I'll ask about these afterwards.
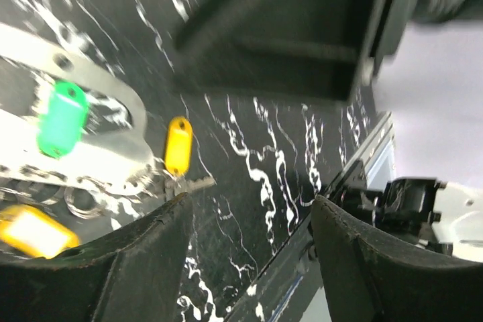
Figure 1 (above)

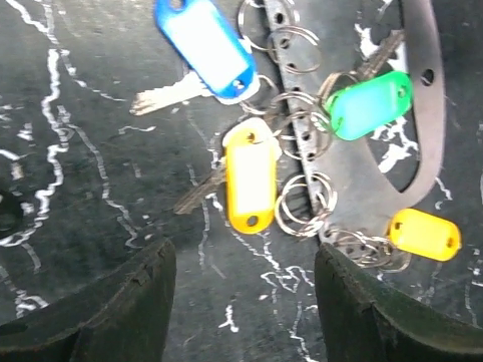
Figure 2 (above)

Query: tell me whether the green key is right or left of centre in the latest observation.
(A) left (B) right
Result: (B) right
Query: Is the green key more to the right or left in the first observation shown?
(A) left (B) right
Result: (A) left
